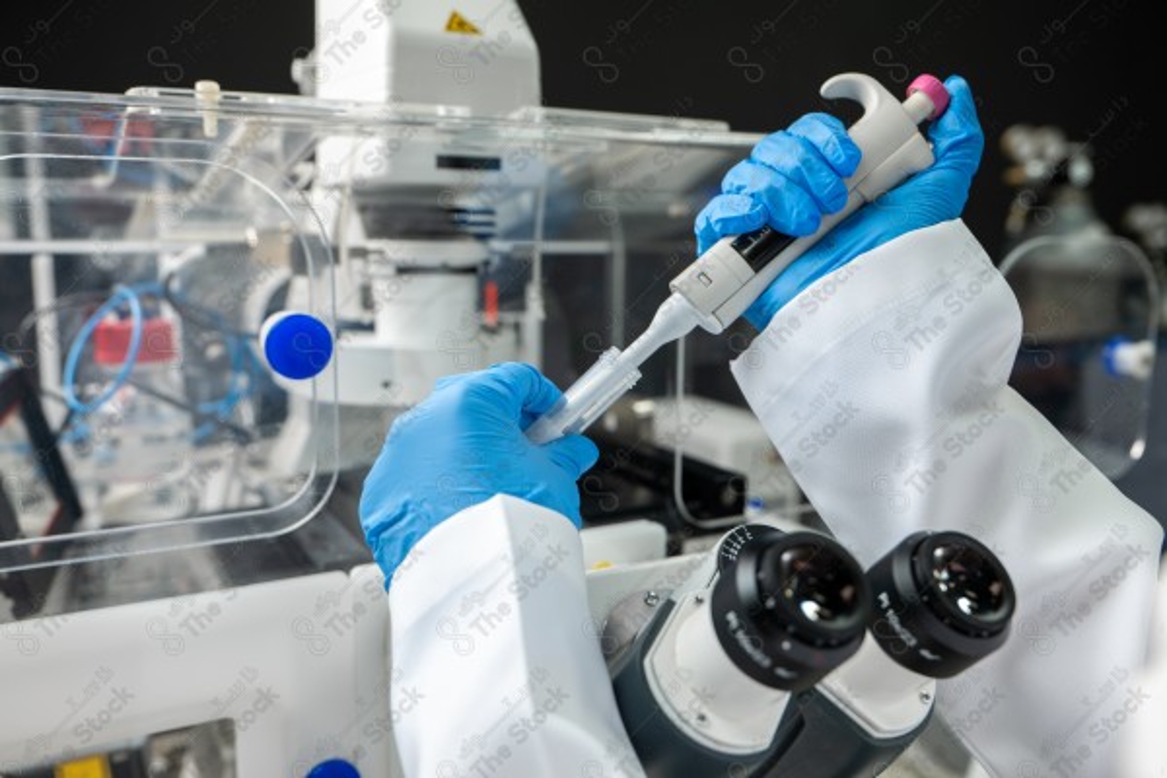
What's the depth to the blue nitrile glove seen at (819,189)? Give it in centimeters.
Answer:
56.6 centimeters
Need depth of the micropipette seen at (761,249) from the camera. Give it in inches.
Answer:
22.6 inches
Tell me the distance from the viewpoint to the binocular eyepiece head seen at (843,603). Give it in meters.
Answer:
0.403 meters
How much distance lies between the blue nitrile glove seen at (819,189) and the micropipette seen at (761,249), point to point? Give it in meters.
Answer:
0.040 meters
